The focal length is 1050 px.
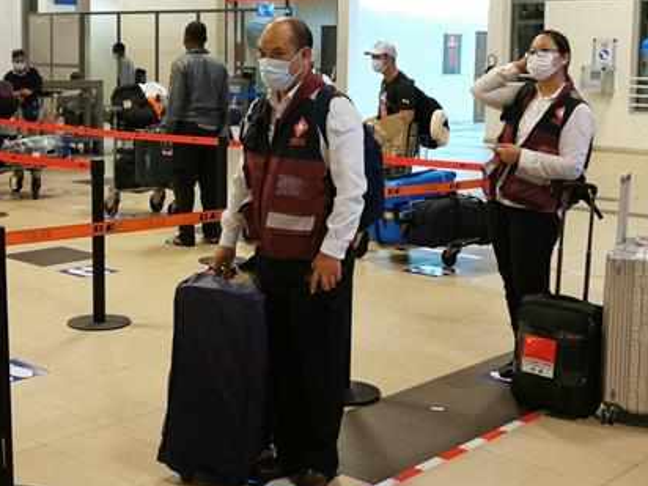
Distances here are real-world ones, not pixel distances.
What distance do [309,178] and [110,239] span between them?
5366 millimetres

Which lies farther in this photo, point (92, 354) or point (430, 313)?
point (430, 313)

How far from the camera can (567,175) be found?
461 centimetres

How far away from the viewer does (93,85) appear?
13006mm

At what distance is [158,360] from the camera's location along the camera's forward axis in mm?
5325

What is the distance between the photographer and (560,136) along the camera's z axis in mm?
4685

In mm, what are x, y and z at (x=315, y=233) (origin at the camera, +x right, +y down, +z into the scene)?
(-31, -34, 3627)

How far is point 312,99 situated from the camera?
3577mm

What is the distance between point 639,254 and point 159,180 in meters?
5.79

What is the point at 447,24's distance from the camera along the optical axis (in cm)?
1857

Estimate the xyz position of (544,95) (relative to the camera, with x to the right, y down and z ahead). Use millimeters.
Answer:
(1006, -677, 4795)

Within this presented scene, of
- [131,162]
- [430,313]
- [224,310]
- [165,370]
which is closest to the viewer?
[224,310]

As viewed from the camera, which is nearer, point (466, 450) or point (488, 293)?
point (466, 450)

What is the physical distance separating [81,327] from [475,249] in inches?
148

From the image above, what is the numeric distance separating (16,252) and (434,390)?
14.0ft

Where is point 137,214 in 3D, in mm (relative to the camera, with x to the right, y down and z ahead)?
(-1751, -267, 9761)

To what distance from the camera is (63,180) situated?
1249cm

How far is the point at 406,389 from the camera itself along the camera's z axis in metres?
5.00

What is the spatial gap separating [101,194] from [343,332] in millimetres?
2312

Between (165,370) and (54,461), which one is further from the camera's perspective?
(165,370)

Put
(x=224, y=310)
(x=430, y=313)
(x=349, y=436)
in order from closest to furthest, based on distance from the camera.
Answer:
(x=224, y=310), (x=349, y=436), (x=430, y=313)

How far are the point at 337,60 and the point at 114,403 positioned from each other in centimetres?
1166

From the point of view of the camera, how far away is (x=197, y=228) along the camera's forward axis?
28.5 feet
